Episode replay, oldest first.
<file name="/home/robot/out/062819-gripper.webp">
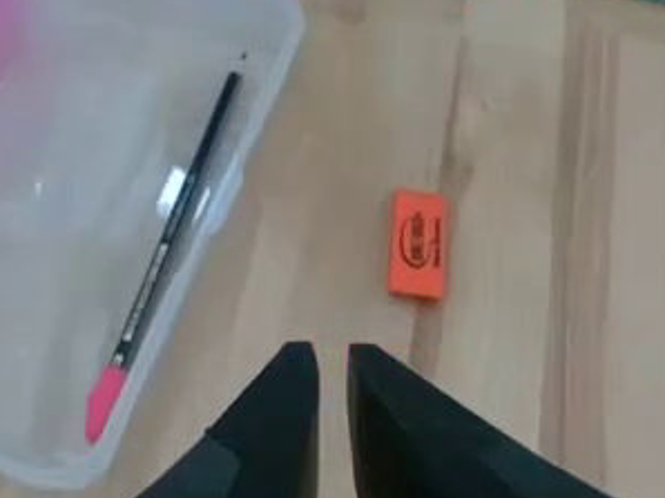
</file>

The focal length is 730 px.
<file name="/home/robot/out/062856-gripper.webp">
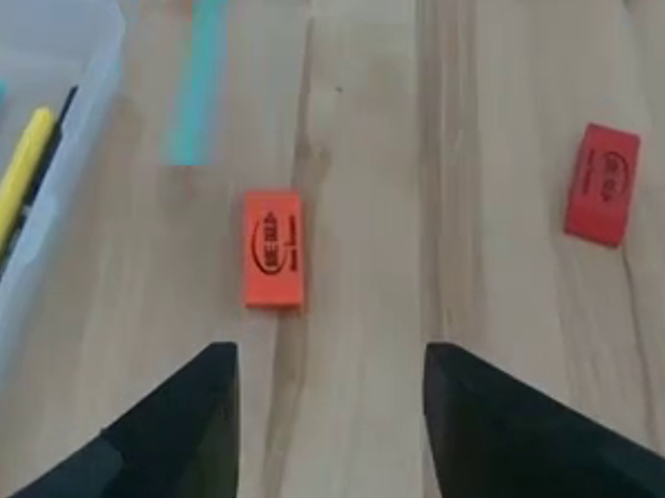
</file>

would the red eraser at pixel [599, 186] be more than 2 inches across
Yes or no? No
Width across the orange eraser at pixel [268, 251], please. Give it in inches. 0.7
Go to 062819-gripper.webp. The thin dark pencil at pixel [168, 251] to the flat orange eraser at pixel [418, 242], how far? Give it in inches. 3.6
